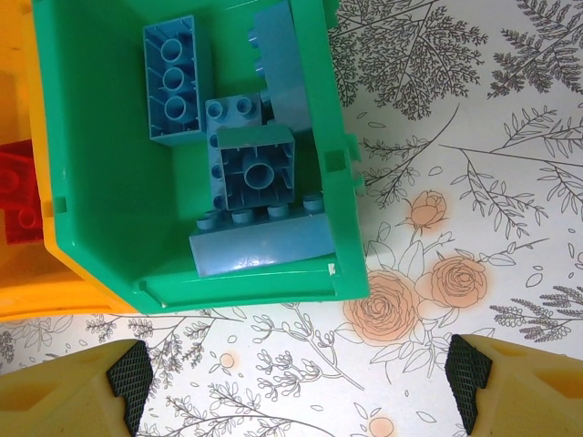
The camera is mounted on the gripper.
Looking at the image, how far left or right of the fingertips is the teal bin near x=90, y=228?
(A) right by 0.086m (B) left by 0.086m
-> (B) left by 0.086m
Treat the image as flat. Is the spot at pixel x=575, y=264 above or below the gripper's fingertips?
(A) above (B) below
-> (A) above
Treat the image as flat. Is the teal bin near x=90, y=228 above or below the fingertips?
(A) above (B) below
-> (A) above
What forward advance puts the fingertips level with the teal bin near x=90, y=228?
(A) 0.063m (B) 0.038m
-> (A) 0.063m
